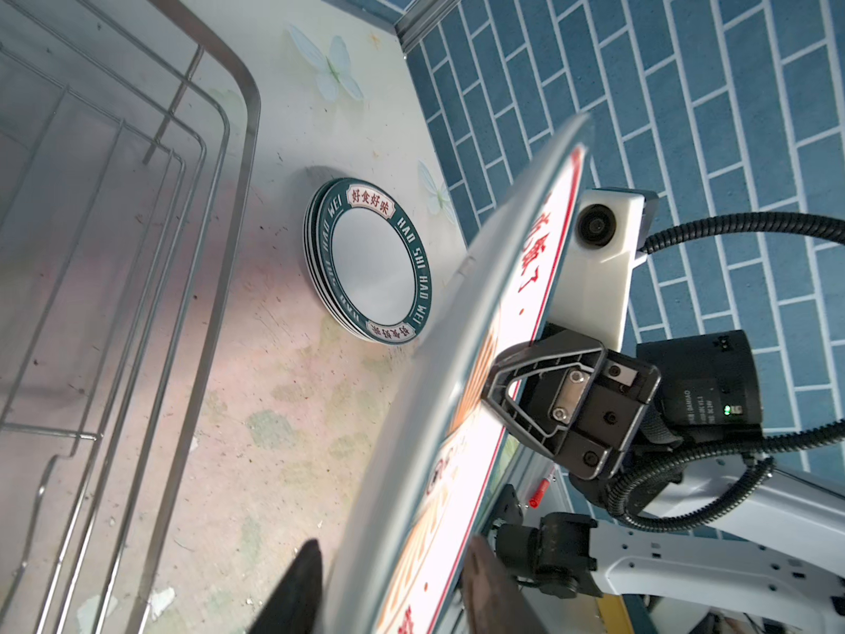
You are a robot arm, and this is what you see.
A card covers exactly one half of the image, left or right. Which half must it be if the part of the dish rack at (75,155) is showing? right
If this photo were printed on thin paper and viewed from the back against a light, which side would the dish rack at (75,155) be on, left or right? right
